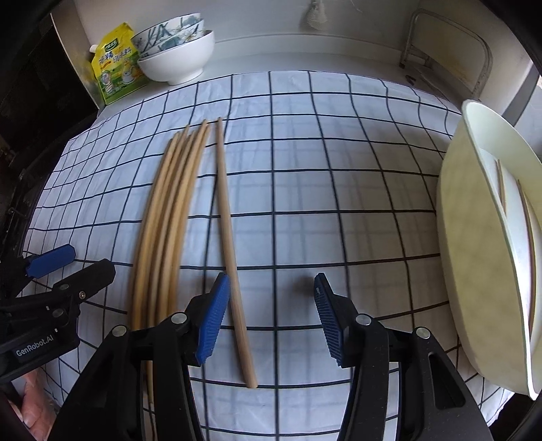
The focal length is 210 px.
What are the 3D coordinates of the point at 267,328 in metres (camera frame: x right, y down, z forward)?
(-0.003, 0.060, 0.118)

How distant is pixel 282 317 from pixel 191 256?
0.07 m

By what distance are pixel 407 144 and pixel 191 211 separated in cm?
22.2

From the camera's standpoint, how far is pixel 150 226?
0.473 ft

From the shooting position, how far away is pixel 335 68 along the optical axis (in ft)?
0.84

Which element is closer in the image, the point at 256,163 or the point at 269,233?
the point at 269,233

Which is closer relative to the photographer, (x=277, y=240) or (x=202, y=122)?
(x=277, y=240)

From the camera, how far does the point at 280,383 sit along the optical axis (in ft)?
0.34

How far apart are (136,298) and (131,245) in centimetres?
5.0

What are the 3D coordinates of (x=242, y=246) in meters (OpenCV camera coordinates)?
(-0.020, 0.010, 0.141)

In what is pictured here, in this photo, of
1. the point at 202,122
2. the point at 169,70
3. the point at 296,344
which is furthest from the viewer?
the point at 169,70

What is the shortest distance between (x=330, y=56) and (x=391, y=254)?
0.38 m

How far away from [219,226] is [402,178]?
0.524 feet

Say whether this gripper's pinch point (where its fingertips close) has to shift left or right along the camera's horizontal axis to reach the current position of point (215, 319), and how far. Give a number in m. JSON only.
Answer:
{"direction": "left", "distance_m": 0.028}

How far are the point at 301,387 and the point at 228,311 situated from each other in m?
0.07

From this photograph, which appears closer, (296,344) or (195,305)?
(195,305)

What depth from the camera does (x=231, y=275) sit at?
0.433 ft

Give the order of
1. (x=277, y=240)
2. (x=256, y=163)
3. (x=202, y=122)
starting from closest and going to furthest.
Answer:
(x=277, y=240) → (x=256, y=163) → (x=202, y=122)

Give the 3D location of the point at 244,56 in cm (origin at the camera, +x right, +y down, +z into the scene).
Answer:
(-5.4, -33.9, 29.6)

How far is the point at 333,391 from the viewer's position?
97 millimetres

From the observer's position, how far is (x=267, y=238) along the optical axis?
14.2 cm

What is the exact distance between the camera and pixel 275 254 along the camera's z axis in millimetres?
137

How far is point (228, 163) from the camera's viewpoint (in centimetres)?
17.2

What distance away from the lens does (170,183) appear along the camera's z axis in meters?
0.16

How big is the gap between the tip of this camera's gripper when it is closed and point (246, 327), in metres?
0.03

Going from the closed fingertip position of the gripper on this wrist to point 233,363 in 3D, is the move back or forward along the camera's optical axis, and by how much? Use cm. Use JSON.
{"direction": "back", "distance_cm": 1.9}

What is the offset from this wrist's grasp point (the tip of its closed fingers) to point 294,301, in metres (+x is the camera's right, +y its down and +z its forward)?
(0.013, 0.007, -0.005)
